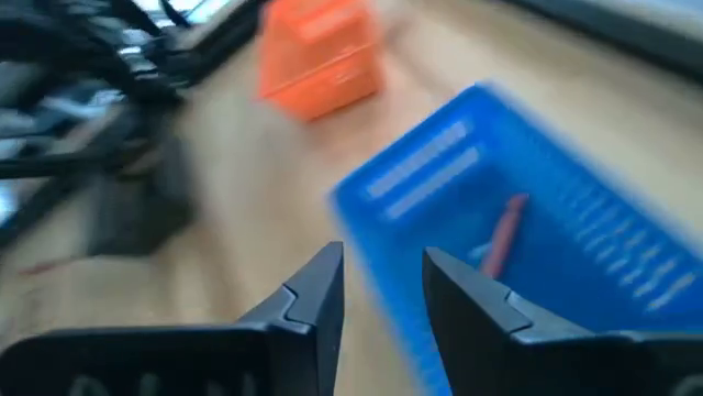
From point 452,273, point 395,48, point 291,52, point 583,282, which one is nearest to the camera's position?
point 452,273

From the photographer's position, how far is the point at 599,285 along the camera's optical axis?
0.179 meters

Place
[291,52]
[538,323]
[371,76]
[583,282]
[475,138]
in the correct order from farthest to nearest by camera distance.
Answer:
[291,52] > [371,76] > [475,138] > [583,282] > [538,323]

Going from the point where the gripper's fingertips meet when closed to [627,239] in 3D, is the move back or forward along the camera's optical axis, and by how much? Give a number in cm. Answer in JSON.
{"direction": "forward", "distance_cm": 4.9}

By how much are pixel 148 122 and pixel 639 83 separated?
0.499 metres

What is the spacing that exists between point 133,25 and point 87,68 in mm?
96

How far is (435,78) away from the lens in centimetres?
30.0

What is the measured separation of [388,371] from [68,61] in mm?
460

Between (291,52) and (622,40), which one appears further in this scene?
(291,52)

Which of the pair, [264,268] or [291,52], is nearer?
[264,268]

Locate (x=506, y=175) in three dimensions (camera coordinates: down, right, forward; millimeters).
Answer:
(-14, 93, 223)

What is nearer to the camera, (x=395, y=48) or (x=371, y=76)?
(x=371, y=76)

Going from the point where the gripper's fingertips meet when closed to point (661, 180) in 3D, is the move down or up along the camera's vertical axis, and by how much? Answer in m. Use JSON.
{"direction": "up", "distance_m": 0.028}

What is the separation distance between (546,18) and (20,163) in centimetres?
63.2

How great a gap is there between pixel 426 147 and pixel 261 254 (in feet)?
0.551

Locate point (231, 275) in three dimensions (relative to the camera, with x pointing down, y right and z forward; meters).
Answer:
(0.066, -0.110, 0.306)

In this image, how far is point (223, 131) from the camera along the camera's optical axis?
41.9 cm

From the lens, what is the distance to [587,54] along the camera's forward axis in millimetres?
244

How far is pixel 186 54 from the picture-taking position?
1.625 feet

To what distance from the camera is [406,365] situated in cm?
20.7

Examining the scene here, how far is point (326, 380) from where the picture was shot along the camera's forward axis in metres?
0.076

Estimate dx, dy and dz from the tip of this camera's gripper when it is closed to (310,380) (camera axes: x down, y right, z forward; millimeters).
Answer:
(10, -18, -52)

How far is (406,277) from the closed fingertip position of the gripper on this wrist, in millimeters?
121

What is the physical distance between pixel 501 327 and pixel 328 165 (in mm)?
259

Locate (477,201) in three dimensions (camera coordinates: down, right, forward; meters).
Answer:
(0.002, 0.076, 0.229)

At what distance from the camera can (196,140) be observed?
439mm

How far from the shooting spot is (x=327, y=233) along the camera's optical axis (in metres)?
0.278
